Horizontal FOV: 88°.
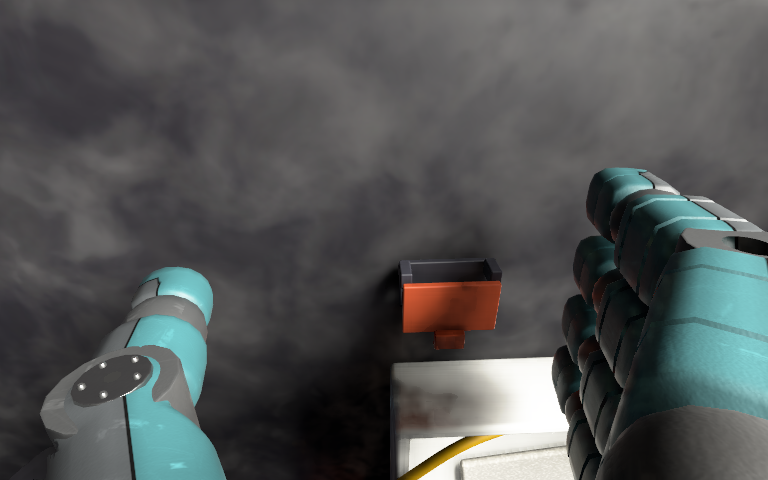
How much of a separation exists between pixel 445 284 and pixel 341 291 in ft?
0.198

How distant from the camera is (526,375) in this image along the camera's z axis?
0.240 meters

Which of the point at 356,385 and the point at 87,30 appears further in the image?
the point at 356,385

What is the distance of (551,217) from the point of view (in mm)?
207

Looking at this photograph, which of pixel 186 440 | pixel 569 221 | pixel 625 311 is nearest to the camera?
pixel 186 440

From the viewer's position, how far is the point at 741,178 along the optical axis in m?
0.201

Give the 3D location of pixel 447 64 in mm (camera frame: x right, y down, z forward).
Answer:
(27, -75, 169)

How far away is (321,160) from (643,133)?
0.153 m

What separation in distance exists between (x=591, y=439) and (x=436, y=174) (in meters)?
0.125

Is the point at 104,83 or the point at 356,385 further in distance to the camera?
the point at 356,385

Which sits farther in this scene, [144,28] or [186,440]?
[144,28]

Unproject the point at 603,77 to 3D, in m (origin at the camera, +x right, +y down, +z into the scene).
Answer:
(0.097, -0.072, 0.175)

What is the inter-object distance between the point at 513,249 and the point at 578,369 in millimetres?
68

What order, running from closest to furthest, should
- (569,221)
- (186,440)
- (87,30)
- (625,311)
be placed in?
(186,440) → (625,311) → (87,30) → (569,221)

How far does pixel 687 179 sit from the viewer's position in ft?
0.656

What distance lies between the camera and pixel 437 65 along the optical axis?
0.169 m

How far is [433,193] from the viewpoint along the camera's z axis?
19.7 cm

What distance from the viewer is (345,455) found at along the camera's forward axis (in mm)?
294

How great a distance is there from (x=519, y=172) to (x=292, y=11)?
12.3 centimetres

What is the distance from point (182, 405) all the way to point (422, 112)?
14.4 centimetres

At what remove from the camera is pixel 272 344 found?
0.239 m

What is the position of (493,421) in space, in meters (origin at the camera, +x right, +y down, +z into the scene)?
(0.059, 0.097, 0.212)

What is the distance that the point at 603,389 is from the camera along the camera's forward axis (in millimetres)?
127
